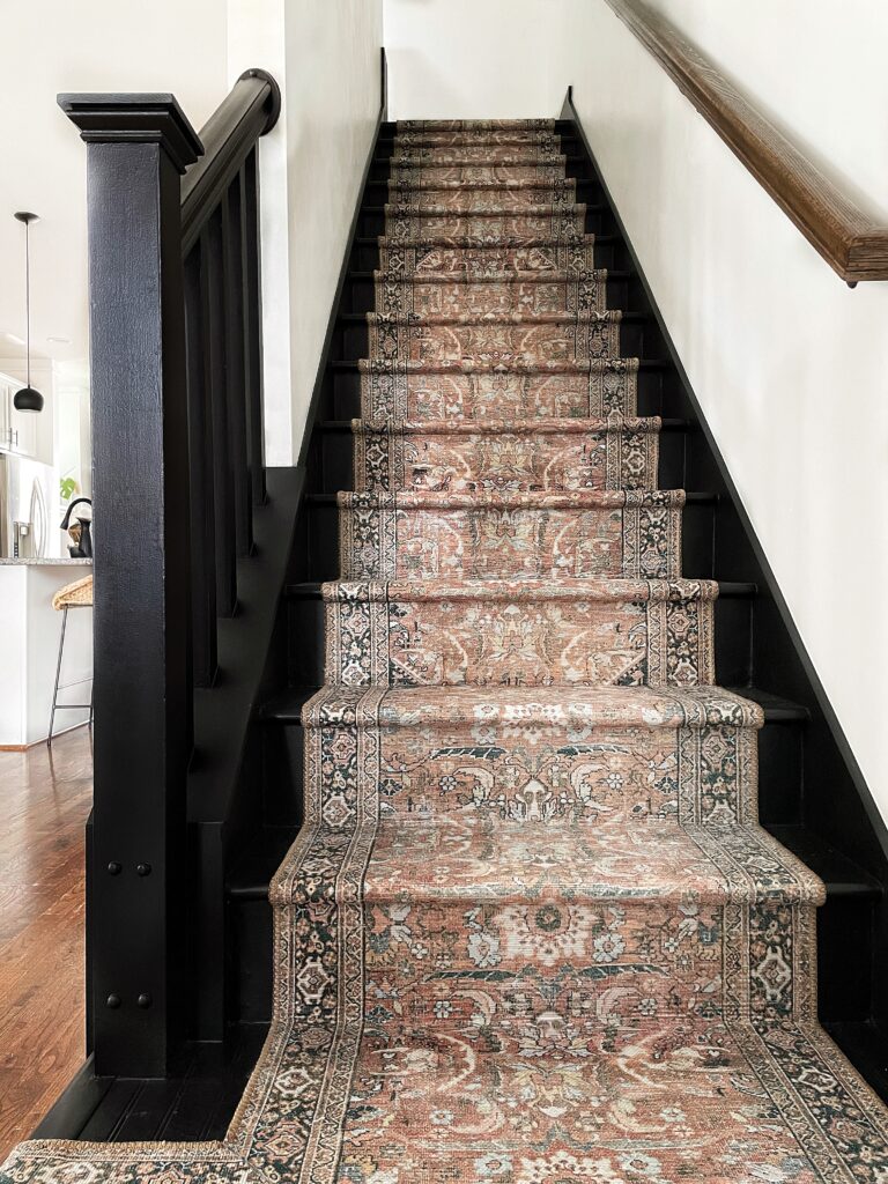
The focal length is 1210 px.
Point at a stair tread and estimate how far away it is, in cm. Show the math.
Location: (786, 836)
Edges: (237, 865), (857, 865)
Apparent span = 857 - 237 = 620 px
True span ≈ 85.8 cm
Depth = focal length × true span / apparent span = 1210 × 85.8 / 620 = 167.4 cm
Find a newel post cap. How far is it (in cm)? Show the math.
Location: (135, 124)
Edges: (58, 102), (202, 145)
Apparent span = √((202 - 58)² + (145 - 102)²) = 150 px
True span ≈ 18.8 cm
Depth = focal length × true span / apparent span = 1210 × 18.8 / 150 = 151.7 cm
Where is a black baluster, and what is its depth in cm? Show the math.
Location: (199, 474)
Edges: (195, 246), (206, 683)
Apparent span = √((206 - 195)² + (683 - 246)²) = 437 px
True span ≈ 63.6 cm
Depth = focal length × true span / apparent span = 1210 × 63.6 / 437 = 176.1 cm
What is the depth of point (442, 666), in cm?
205.9
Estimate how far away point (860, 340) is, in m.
1.671
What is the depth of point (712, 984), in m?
1.610
